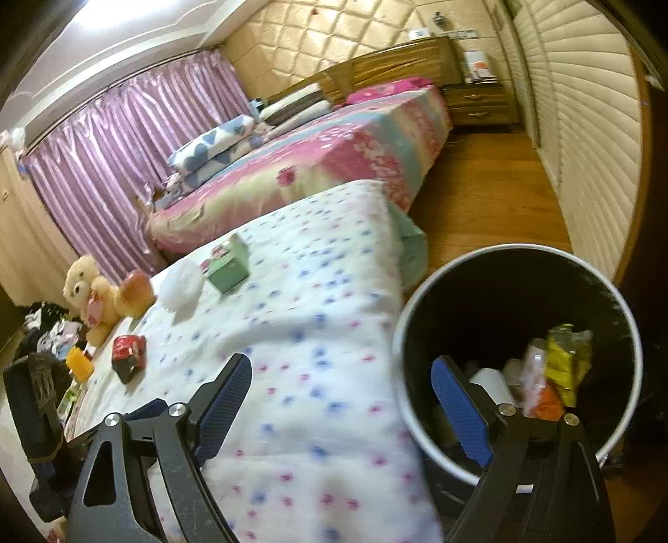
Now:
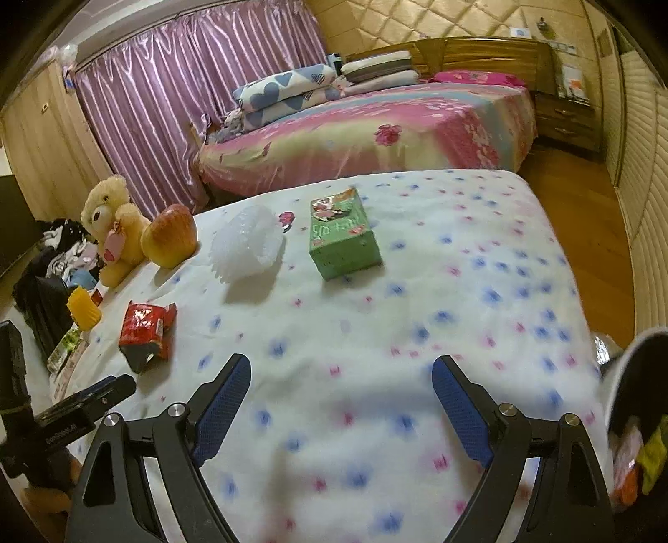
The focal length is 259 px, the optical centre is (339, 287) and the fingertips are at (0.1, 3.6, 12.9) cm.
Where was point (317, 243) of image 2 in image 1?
[209, 273]
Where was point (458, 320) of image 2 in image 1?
[281, 292]
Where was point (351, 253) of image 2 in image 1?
[230, 274]
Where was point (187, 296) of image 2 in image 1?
[152, 329]
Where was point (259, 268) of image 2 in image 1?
[188, 298]
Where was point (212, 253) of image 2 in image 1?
[160, 296]
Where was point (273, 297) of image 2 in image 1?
[196, 312]
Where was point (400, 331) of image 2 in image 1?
[251, 307]
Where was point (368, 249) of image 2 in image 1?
[239, 269]
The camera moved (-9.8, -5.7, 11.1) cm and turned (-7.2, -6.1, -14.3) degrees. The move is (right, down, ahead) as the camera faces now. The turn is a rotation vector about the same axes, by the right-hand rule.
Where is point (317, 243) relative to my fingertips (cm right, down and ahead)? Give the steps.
In image 1: (209, 273)
Lens distortion: too large to triangulate
Depth by eye ≈ 18.8 cm
Right of the camera = (x - centre x) × depth / focal length = (317 - 339) × 18.8 / 259 = -1.6 cm
Down from the camera = (y - centre y) × depth / focal length = (243 - 287) × 18.8 / 259 = -3.2 cm
Offset = (right, down, depth) - fingertips = (-1.6, -3.2, 18.8) - (0.1, 3.6, 12.9) = (-1.7, -6.8, 5.9) cm
Between the fingers? no
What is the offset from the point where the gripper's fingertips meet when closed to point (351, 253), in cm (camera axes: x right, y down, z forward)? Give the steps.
In image 1: (230, 274)
Lens distortion: too large to triangulate
Depth by eye ≈ 18.9 cm
Right of the camera = (x - centre x) × depth / focal length = (351 - 339) × 18.9 / 259 = 0.9 cm
Down from the camera = (y - centre y) × depth / focal length = (253 - 287) × 18.9 / 259 = -2.5 cm
Offset = (right, down, depth) - fingertips = (0.9, -2.5, 18.9) - (0.1, 3.6, 12.9) = (0.8, -6.1, 6.0) cm
Between the fingers? no
